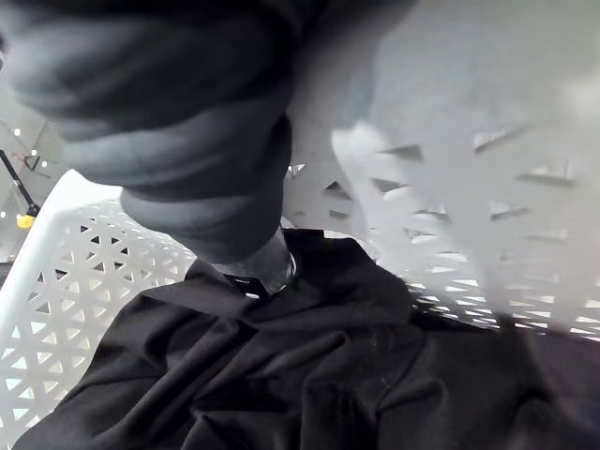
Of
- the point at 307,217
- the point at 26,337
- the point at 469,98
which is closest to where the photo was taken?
the point at 469,98

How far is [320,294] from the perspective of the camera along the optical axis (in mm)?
103

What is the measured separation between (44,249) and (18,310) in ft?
0.12

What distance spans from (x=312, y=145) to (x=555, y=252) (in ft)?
0.22

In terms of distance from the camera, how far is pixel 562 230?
6.4 cm

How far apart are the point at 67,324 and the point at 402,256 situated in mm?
205

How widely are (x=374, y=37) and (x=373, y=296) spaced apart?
8.6 cm

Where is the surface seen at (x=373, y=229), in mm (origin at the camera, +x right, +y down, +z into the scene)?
(25, -2, 87)

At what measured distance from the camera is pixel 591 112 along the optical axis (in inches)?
1.60

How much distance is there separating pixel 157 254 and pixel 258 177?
0.18m

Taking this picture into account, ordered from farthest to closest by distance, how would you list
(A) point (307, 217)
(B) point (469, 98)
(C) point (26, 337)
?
(C) point (26, 337) → (A) point (307, 217) → (B) point (469, 98)

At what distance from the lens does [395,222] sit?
0.268ft

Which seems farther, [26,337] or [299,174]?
[26,337]

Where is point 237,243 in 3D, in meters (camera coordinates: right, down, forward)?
(-0.014, 0.002, 0.073)

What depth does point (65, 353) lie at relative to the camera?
0.577 ft

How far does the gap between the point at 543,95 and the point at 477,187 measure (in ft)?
0.08

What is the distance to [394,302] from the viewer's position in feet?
0.36

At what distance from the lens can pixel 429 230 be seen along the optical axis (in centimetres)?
8.0

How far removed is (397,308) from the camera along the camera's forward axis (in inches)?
4.37

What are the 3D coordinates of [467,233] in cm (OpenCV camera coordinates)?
(4.7, 0.0, 7.7)

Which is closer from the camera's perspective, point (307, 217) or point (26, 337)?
point (307, 217)

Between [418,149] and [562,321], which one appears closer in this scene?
[418,149]

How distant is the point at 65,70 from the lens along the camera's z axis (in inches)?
1.53
